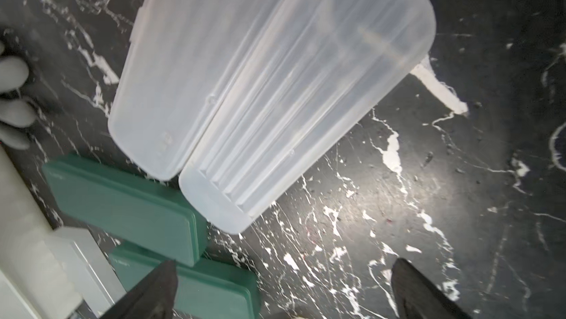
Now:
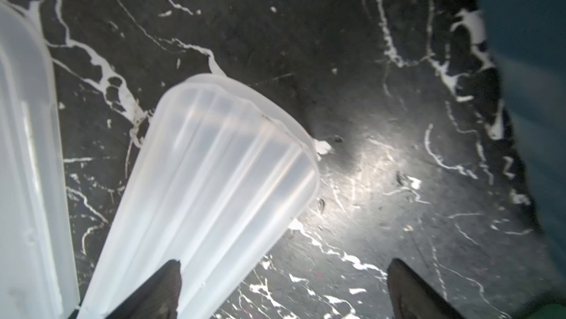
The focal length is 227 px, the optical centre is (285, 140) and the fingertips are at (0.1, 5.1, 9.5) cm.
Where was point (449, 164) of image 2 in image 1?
[563, 164]
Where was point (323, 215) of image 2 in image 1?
[424, 168]
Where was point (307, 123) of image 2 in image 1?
[459, 81]
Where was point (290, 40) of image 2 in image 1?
[486, 7]
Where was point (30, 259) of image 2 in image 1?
[198, 113]
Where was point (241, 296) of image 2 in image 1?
[311, 213]
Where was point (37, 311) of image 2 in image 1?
[172, 156]
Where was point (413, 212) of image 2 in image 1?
[504, 197]
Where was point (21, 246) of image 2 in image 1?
[200, 100]
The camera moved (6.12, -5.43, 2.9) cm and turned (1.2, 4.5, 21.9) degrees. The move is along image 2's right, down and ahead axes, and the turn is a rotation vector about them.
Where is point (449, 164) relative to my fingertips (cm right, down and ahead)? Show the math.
In image 1: (563, 164)
Lens distortion: small
Corrected for the turn = (563, 164) rotated by (-1.2, -4.5, -21.9) degrees = (513, 73)
Disparity in y = 73 - 164 = -91 px
Pixels from centre = 73 - 140 = -67 px
Depth = (focal length * move down - pixels from centre * move ahead) / disparity = (227 * (-5.43) - (-67) * 2.9) / (-91) = (-1232.61 - (-194.3)) / (-91) = -1038.31 / (-91) = 11.4 cm
Right of the camera = (x - centre x) * depth / focal length = (449 - 285) * 11.4 / 227 = 8.2 cm
Down from the camera = (y - centre y) * depth / focal length = (164 - 140) * 11.4 / 227 = 1.2 cm
From the fingertips = (right, down, depth) - fingertips = (8.2, 1.2, 11.4) - (0.1, 5.1, 9.5) = (8.1, -3.9, 1.9) cm
If I closed now, would that point be between the fingertips? no
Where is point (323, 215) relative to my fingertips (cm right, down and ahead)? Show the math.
In image 1: (424, 168)
Lens distortion: small
Corrected for the turn = (424, 168) rotated by (-1.2, -4.5, -21.9) degrees = (402, 123)
Disparity in y = 123 - 215 = -92 px
Pixels from centre = 123 - 140 = -17 px
Depth = (focal length * move down - pixels from centre * move ahead) / disparity = (227 * (-5.43) - (-17) * 2.9) / (-92) = (-1232.61 - (-49.3)) / (-92) = -1183.31 / (-92) = 12.9 cm
Right of the camera ~ 2.2 cm
Down from the camera ~ 4.0 cm
From the fingertips = (right, down, depth) - fingertips = (2.2, 4.0, 12.9) - (0.1, 5.1, 9.5) = (2.1, -1.1, 3.4) cm
If I closed now, would that point be between the fingertips? no
